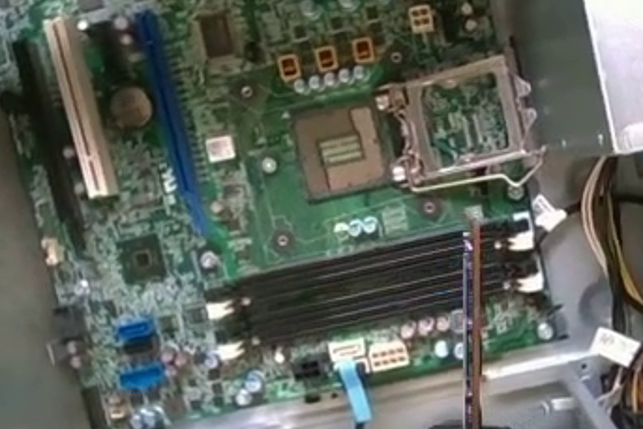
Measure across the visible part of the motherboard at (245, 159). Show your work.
Actual size ≈ 24.7 cm
Edge pixels: (34, 205), (523, 99)
Size in the image = √((523 − 34)² + (205 − 99)²) = 500 px
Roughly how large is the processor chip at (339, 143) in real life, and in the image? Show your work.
Actual size ≈ 4.1 cm
Edge pixels: (331, 110), (351, 191)
Size in the image = √((351 − 331)² + (191 − 110)²) = 83 px
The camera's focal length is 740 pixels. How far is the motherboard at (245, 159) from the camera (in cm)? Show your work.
Depth = focal length × actual size / size in the image = 740 × 24.7 / 500 = 36.6 cm
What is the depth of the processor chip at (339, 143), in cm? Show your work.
Depth = focal length × actual size / size in the image = 740 × 4.1 / 83 = 36.6 cm
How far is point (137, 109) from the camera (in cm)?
35.8
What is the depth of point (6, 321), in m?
0.33
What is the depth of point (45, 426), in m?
0.34
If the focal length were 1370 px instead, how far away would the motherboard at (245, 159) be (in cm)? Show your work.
Depth = focal length × actual size / size in the image = 1370 × 24.7 / 500 = 67.7 cm
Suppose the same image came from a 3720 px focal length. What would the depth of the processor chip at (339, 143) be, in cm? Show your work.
Depth = focal length × actual size / size in the image = 3720 × 4.1 / 83 = 183.8 cm
